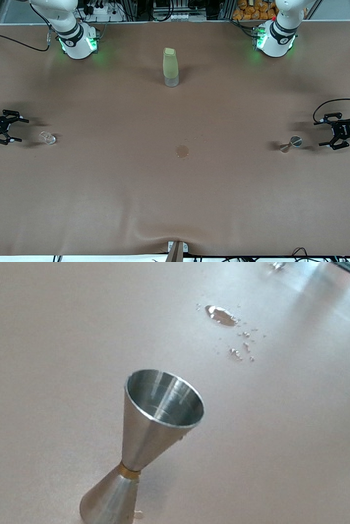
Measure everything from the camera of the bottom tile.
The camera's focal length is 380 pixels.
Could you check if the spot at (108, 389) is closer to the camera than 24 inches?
yep
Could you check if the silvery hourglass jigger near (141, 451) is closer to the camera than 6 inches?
nope
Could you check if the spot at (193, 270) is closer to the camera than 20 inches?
nope
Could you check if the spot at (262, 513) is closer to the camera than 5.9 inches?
nope
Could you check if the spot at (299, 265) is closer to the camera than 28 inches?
nope
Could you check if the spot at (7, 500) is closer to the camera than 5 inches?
nope
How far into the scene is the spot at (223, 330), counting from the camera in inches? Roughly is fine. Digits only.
25
